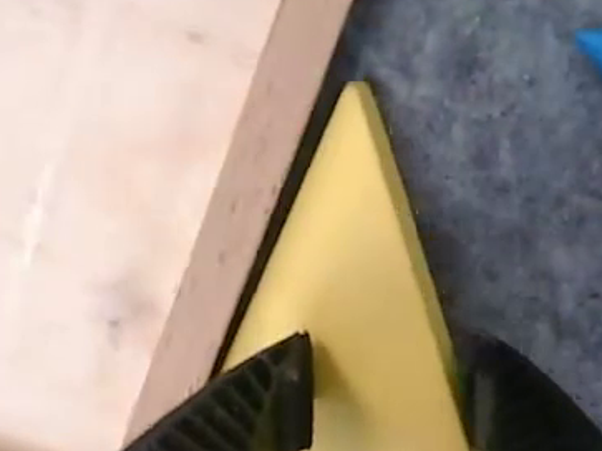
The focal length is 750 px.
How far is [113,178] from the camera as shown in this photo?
310mm

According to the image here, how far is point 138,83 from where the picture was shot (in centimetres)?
29.7

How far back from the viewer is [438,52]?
291 millimetres

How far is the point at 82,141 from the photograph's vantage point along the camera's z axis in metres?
0.306

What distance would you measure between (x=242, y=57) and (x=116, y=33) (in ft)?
0.157

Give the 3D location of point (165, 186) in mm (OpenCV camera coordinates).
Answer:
(-55, -16, 309)

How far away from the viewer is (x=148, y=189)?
0.310m

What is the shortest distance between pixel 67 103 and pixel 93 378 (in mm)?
121

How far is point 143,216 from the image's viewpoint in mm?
314

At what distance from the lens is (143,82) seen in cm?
29.6

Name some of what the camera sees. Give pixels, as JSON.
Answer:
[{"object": "yellow triangle", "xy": [359, 325]}]

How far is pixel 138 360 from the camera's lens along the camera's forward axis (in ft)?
1.097

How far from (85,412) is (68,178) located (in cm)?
10.7

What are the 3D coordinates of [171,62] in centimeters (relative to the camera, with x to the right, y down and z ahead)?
(-4.9, -6.2, 29.3)

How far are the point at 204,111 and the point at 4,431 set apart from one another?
0.573ft
